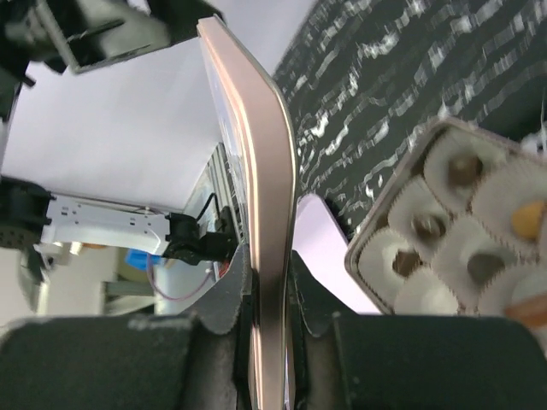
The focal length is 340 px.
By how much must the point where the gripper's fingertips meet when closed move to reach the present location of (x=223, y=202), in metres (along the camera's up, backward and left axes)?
(0.033, -0.649, 0.125)

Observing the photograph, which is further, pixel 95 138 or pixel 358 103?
pixel 95 138

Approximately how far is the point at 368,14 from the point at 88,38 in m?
0.40

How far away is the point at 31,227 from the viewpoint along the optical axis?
19.41 inches

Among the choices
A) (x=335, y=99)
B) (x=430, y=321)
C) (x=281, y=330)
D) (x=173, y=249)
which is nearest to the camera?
(x=430, y=321)

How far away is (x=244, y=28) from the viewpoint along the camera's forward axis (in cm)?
67.8

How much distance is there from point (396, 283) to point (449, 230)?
0.08 m

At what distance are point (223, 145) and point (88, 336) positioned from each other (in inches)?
33.88

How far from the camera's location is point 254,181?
0.304 feet

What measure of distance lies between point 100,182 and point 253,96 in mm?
935

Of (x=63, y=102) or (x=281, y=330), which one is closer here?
(x=281, y=330)

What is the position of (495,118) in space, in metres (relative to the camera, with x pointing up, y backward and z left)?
(0.085, -0.313, -0.206)

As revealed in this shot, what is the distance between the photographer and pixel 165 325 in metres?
0.03

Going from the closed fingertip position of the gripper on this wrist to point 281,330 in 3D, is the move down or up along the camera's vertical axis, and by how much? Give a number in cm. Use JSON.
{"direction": "down", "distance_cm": 2.3}

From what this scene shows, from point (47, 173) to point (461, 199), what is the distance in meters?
0.92

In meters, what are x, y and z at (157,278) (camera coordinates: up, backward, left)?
(-0.239, -1.135, 0.405)

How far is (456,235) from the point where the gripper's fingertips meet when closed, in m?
0.22

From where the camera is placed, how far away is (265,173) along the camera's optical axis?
0.303ft

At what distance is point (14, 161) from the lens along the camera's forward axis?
787mm

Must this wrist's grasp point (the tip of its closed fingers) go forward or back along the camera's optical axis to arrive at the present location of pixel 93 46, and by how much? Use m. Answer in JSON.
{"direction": "forward", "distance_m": 0.104}

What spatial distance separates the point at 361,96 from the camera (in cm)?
46.7

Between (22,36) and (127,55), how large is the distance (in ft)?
0.46

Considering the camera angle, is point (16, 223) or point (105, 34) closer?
point (105, 34)

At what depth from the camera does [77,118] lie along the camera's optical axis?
74.5cm

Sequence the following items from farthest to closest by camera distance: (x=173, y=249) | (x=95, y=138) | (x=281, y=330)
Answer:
1. (x=95, y=138)
2. (x=173, y=249)
3. (x=281, y=330)

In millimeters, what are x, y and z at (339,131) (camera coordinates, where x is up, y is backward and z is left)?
(115, -495, -93)

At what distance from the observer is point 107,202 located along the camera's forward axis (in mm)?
946
